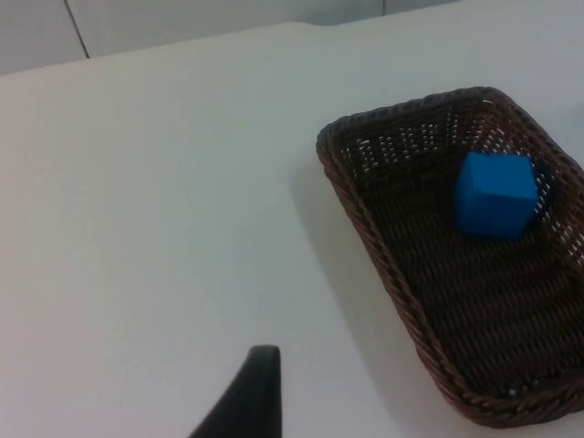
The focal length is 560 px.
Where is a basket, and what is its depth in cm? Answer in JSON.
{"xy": [401, 109], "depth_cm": 51.5}
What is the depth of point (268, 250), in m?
0.498
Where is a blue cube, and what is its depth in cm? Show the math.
Location: (495, 193)
Edge pixels: (454, 193), (538, 197)
Apparent size = sqrt((538 - 454)^2 + (197 - 193)^2) = 84 px
True size: about 7.1 cm
Distance from the camera = focal length * true size / apparent size = 560 * 7.1 / 84 = 47.3 cm
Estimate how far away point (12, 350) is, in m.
0.446
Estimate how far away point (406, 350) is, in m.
0.428
